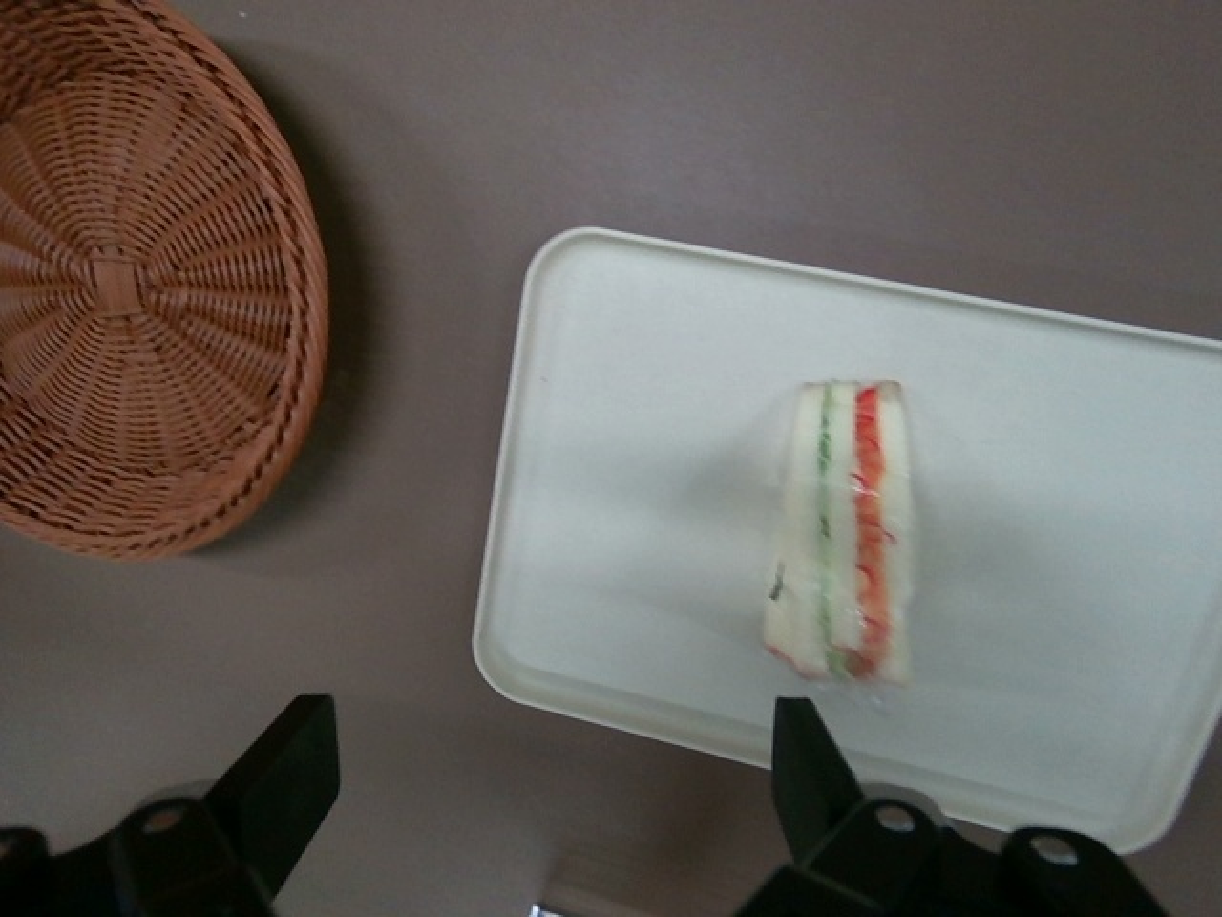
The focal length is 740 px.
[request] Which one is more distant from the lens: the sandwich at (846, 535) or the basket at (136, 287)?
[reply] the basket
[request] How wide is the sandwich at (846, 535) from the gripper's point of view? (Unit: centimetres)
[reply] roughly 6.1 cm
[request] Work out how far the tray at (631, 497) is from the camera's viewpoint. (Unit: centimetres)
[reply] roughly 39.9 cm
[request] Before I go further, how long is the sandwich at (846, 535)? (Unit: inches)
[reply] roughly 5.7 in
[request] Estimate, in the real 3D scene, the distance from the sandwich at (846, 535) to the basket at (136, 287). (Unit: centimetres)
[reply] roughly 40.4 cm
